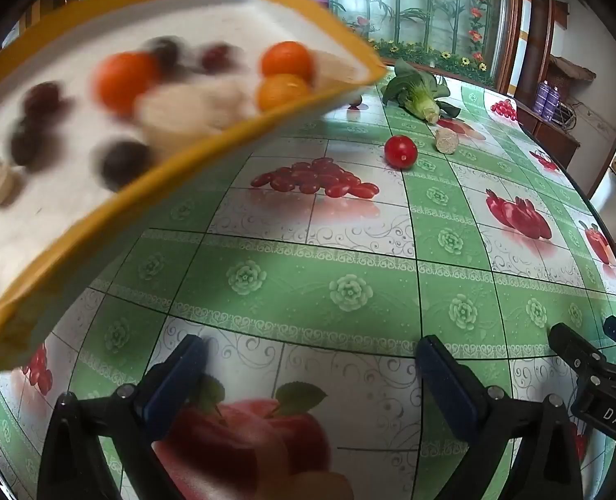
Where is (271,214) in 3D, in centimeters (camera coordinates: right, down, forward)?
(-2.4, -2.4, 16.6)

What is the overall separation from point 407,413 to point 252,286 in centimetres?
10.0

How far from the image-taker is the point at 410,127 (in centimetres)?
27.2

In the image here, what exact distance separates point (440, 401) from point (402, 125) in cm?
30.3

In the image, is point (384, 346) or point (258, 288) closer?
point (384, 346)

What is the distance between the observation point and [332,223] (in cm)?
16.0

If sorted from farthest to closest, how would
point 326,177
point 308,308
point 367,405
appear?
point 326,177
point 308,308
point 367,405

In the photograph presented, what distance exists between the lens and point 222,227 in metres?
0.16

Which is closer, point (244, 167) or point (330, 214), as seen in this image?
point (330, 214)

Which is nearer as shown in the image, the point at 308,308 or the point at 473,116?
the point at 308,308

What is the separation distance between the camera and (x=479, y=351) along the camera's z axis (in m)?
0.10

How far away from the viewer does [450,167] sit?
0.21 metres

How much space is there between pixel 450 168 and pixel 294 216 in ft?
0.55

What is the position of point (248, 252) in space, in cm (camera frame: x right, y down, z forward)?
(-3.5, 0.1, 14.6)

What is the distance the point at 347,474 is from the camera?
0.232 feet

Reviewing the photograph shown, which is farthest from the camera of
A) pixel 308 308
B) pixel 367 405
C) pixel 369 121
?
pixel 369 121

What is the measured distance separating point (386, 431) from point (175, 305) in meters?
0.12

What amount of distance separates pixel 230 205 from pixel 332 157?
0.10 m

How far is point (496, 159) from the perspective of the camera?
0.797 ft

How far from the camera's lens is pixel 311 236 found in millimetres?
153

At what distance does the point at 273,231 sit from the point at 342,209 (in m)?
0.05

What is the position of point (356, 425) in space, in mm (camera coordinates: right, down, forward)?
(20, 72, 85)

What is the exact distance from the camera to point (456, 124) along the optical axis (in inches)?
12.06
